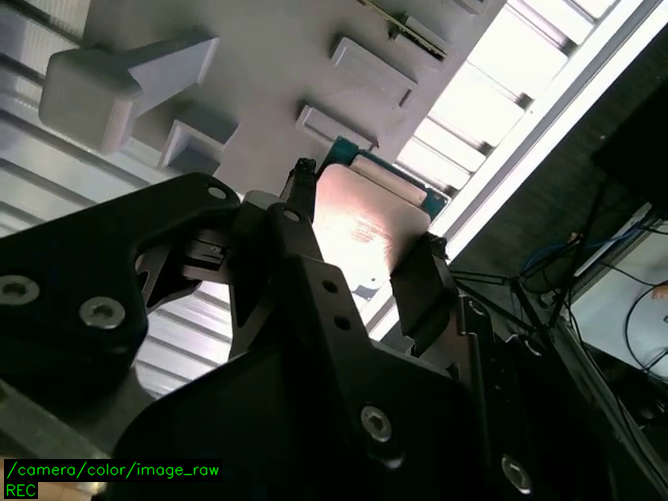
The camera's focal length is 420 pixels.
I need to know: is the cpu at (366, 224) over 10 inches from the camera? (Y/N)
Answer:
N
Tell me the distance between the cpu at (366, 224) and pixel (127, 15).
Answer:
8.8 inches
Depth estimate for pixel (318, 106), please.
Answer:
11.1 inches
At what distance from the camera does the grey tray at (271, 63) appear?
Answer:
10.6 inches
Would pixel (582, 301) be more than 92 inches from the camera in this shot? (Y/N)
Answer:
N
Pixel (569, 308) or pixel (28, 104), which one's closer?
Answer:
pixel (28, 104)
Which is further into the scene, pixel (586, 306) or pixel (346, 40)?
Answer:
pixel (586, 306)
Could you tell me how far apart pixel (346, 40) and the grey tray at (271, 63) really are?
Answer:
2.0 inches
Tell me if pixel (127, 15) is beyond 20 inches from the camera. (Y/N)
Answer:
N
